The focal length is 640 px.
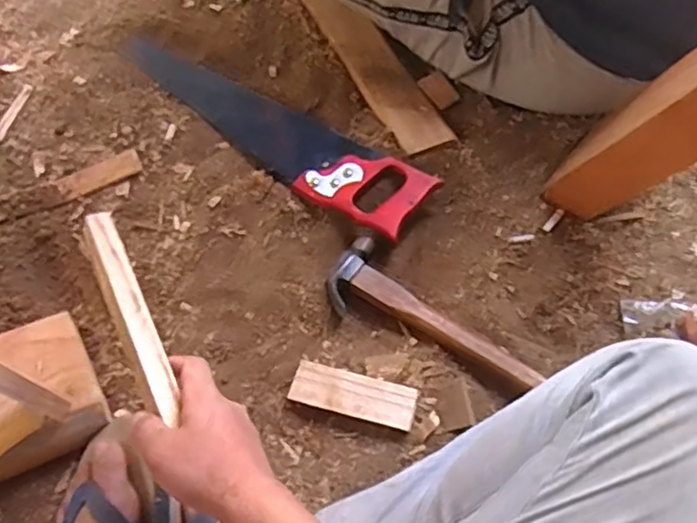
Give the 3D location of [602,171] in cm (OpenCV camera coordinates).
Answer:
(25.3, -9.0, 62.9)

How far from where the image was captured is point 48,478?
23.51 inches

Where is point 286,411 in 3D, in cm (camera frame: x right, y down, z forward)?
(-6.2, 15.1, 64.0)

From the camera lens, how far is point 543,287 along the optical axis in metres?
0.697

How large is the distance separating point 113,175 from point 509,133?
48.6 centimetres

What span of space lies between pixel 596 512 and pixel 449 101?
1.818ft

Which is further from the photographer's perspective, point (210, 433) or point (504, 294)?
point (504, 294)

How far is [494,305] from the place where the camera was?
687 mm

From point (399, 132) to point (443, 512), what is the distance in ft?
1.504

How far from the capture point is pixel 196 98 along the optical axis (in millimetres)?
814

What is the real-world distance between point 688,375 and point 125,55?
750 millimetres

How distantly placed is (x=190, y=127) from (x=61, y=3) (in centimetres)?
30.8

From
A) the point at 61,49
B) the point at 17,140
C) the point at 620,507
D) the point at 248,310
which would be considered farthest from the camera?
the point at 61,49

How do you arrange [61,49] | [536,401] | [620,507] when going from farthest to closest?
[61,49] → [536,401] → [620,507]

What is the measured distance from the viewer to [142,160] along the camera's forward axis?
0.762m

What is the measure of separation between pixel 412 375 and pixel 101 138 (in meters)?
0.470

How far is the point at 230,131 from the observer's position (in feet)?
2.590

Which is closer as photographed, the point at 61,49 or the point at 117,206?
the point at 117,206

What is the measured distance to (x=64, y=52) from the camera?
0.849 metres

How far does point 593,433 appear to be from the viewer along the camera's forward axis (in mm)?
417

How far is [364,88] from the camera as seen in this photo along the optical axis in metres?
0.809

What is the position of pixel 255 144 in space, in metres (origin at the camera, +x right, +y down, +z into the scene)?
(-0.114, -0.143, 0.782)
